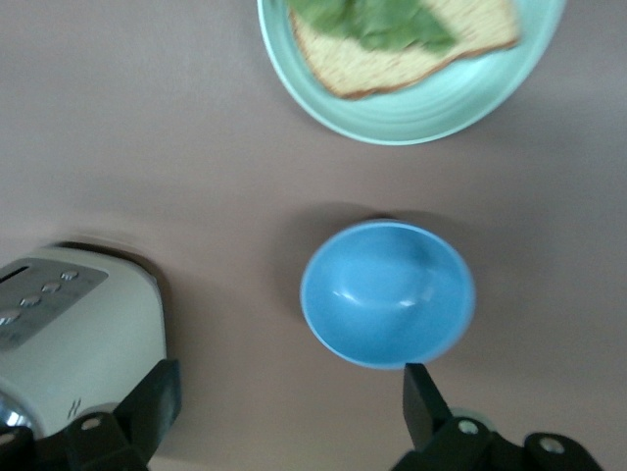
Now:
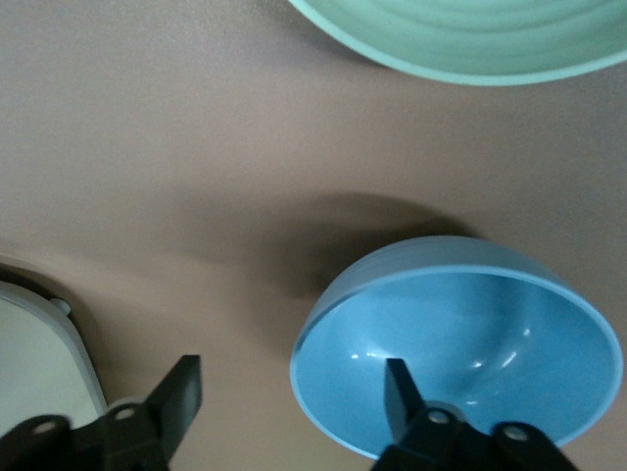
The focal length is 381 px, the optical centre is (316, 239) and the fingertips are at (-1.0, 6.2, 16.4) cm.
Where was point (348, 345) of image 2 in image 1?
[332, 285]
